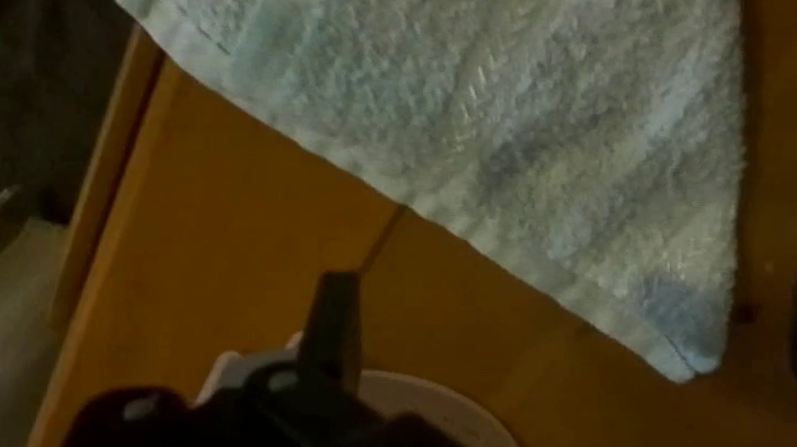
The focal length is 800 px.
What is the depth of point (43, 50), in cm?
125.6
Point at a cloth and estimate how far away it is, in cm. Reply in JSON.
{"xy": [489, 38], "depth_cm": 23.3}
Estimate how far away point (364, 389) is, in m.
0.31
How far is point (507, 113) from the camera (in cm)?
24.1
